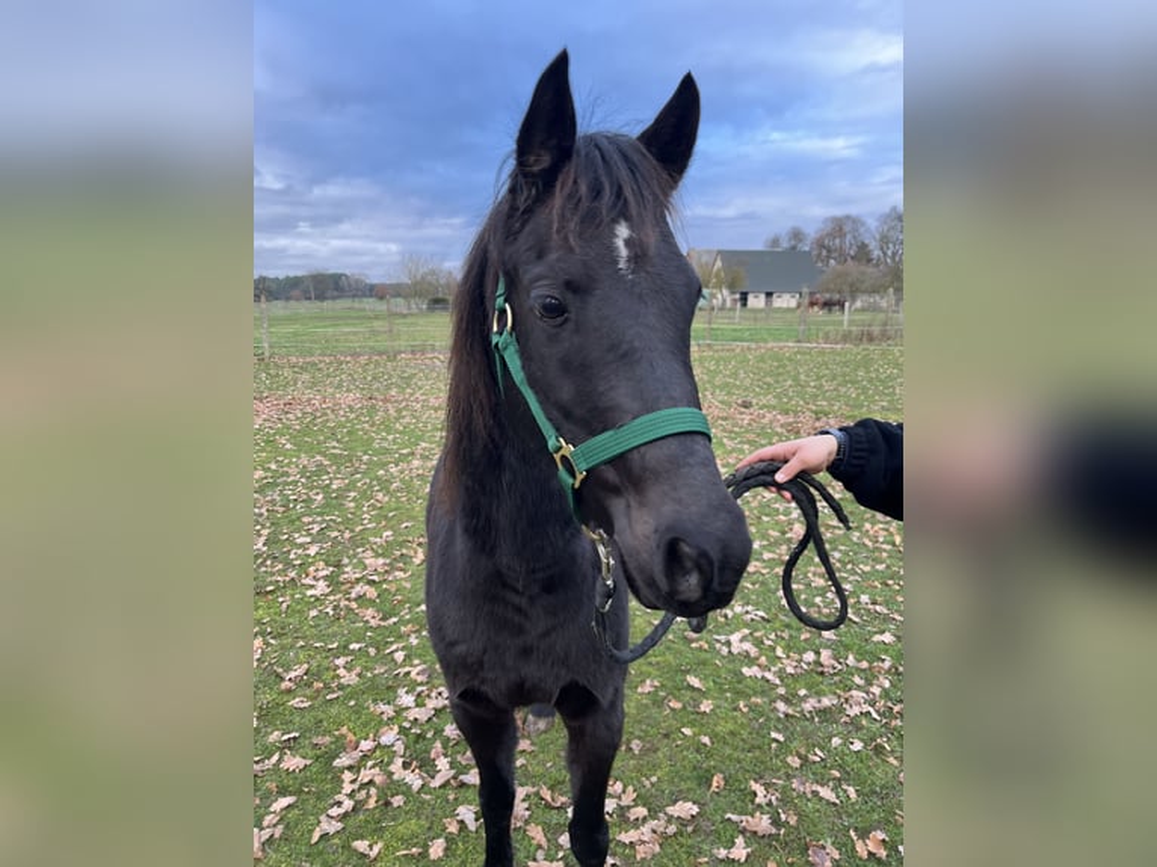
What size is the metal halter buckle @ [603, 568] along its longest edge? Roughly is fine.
110 mm
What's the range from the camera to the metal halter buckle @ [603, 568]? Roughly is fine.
983 mm
